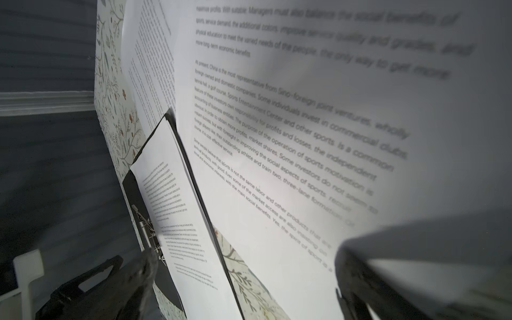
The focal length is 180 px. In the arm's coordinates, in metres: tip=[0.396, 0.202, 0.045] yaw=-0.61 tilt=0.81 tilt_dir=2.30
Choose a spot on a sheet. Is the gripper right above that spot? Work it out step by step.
Sheet: at (200, 278)
Going straight down, the gripper lands at: (281, 227)
Error right in the image ≈ -0.129 m
Error up in the image ≈ -0.151 m
Image right, in the arm's axes = (cos(yaw), sin(yaw)) = (cos(-0.61), sin(-0.61)) = (0.820, -0.573)
Image up, in the arm's axes = (-sin(yaw), cos(yaw)) = (0.573, 0.820)
Move = error right × image right + error up × image up = -0.129 × (0.820, -0.573) + (-0.151) × (0.573, 0.820) = (-0.192, -0.050) m
Goal = tip + move = (0.396, 0.202) + (-0.192, -0.050) = (0.204, 0.152) m
Distance to move = √((-0.192)² + (-0.050)²) = 0.198 m
Lined up (within 0.02 m)? 0.198 ≥ 0.02, so no
